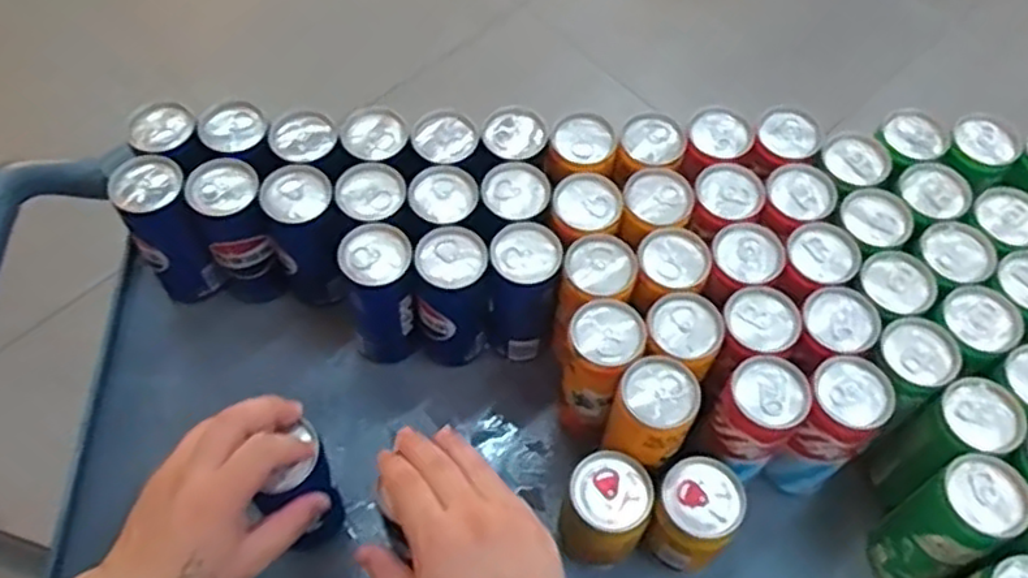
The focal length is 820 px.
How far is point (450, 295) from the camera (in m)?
0.643
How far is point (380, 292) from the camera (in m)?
0.641
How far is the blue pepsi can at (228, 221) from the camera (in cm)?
69.1
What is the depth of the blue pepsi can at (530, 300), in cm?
67.2
